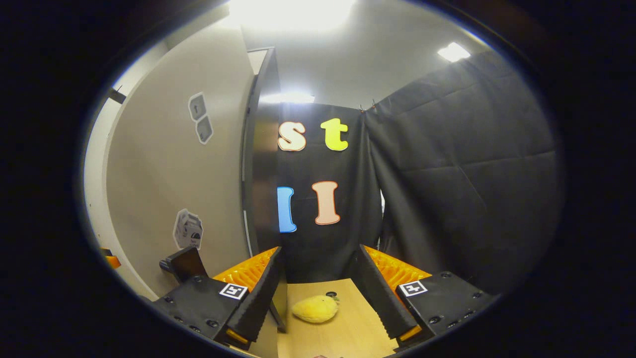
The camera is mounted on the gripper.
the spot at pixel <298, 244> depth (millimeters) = 901
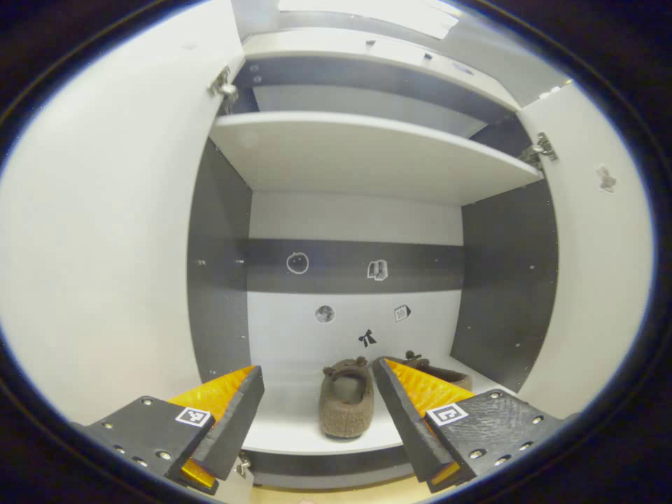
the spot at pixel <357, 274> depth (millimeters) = 405
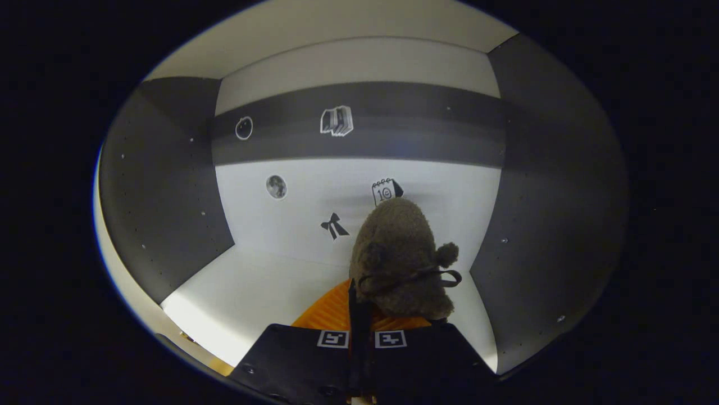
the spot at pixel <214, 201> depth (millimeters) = 280
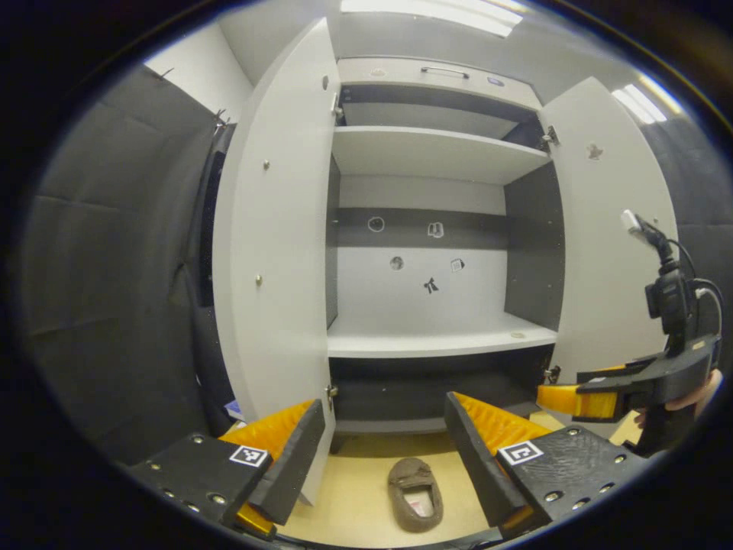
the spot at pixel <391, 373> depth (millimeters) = 654
